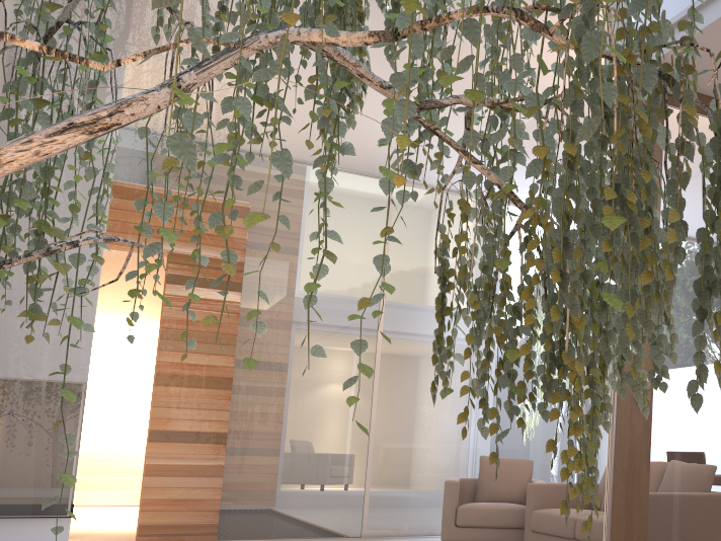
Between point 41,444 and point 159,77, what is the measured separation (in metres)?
1.33

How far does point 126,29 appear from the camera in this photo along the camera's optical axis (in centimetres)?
344

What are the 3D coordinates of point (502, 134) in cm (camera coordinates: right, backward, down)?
(14, -88, -14)

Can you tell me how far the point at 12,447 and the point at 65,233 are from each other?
1.77 m

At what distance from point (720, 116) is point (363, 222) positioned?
251 centimetres

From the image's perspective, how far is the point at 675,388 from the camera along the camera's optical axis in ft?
12.6

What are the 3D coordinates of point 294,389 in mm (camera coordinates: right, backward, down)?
(-237, -3364, 450)

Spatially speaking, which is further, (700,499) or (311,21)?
(700,499)

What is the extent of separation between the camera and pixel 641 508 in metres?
3.66

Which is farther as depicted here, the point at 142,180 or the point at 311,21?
the point at 142,180

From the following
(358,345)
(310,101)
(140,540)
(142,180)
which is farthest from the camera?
(310,101)

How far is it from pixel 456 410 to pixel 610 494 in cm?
84

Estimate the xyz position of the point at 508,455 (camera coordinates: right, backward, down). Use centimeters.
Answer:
(61, -354, 78)

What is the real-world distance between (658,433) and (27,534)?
2.50 metres

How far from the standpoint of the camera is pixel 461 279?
181cm

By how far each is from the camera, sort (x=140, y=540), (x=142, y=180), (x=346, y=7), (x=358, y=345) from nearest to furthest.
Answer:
(x=358, y=345) → (x=346, y=7) → (x=140, y=540) → (x=142, y=180)

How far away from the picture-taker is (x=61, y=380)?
318 cm

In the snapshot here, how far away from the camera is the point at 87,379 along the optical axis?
3.20 meters

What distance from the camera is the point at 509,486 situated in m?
3.52

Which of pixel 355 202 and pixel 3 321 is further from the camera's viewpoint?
pixel 355 202

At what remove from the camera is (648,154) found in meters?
1.04

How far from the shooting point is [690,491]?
3.76 meters

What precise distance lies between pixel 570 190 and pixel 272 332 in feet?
8.00
